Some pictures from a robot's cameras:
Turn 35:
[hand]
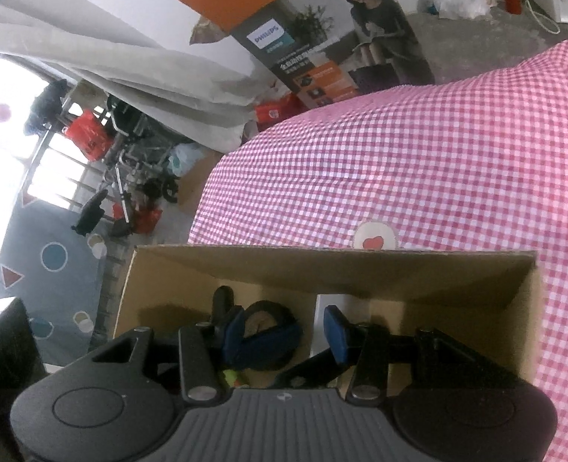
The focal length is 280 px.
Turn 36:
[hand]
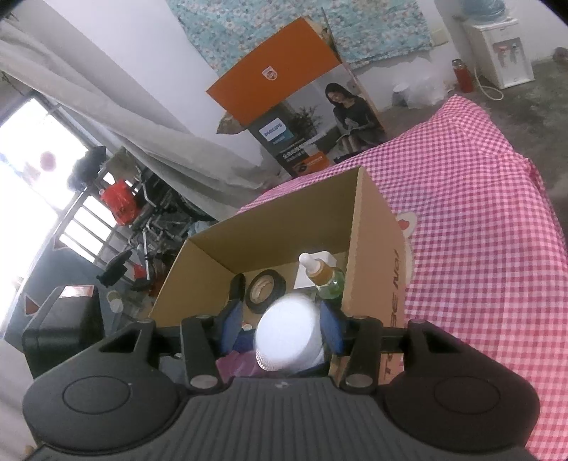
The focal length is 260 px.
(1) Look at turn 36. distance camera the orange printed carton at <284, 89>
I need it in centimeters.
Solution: 78.4 centimeters
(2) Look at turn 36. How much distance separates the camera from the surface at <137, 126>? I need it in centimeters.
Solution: 99.2 centimeters
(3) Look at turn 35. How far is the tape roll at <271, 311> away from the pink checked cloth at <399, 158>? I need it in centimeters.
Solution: 17.6 centimeters
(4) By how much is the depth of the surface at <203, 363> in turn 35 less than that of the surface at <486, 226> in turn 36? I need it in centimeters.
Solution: 13.9 centimeters
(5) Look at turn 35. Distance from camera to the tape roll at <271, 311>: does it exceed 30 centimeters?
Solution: no
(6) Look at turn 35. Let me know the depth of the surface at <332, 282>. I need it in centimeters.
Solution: 17.1 centimeters
